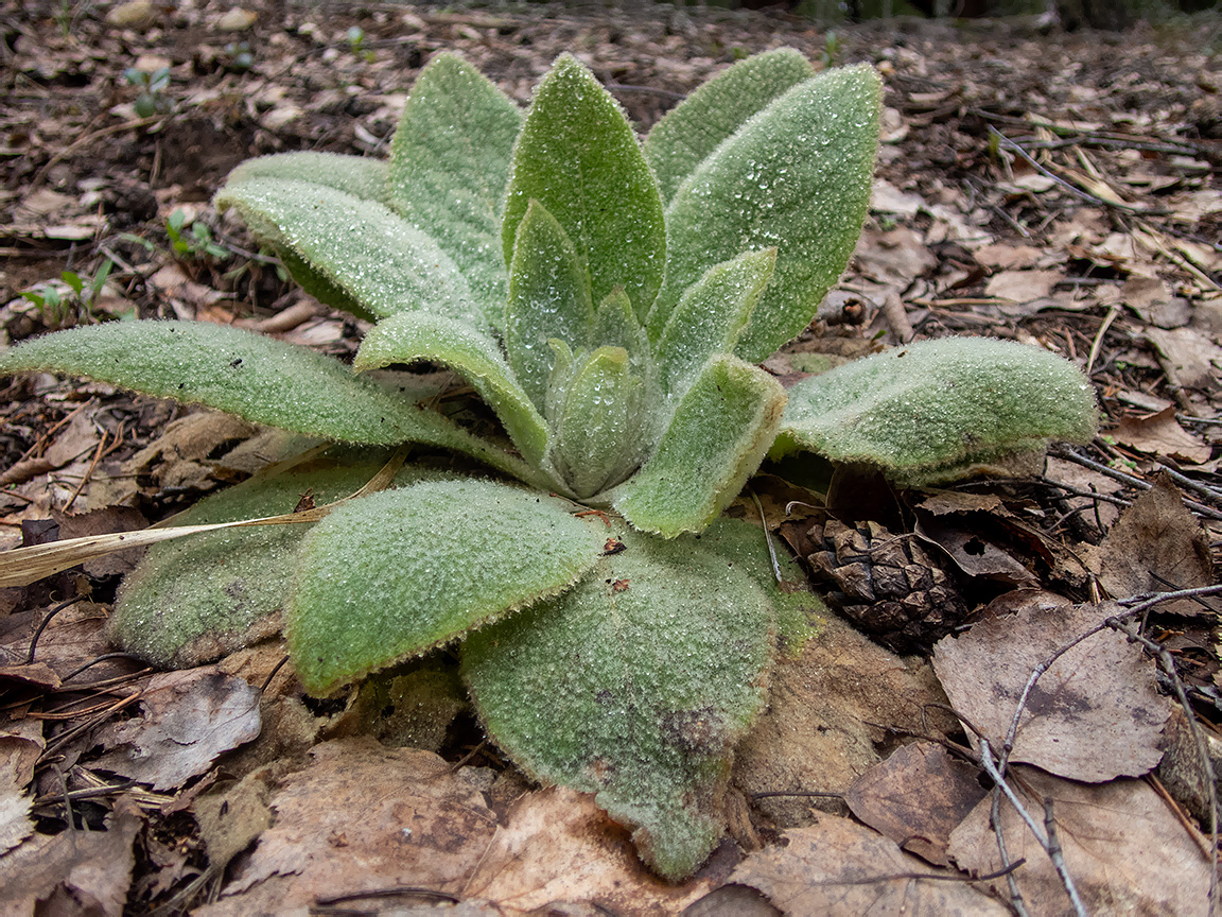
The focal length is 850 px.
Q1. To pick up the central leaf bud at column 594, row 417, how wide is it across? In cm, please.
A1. 2.5 centimeters

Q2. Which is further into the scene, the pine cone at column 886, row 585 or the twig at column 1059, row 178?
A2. the twig

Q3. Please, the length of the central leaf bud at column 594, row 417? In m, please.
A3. 0.038 meters

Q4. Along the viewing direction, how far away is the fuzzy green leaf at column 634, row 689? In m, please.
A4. 0.187 meters

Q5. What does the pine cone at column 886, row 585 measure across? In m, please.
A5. 0.025 meters

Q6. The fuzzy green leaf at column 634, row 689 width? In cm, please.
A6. 6.6 centimeters

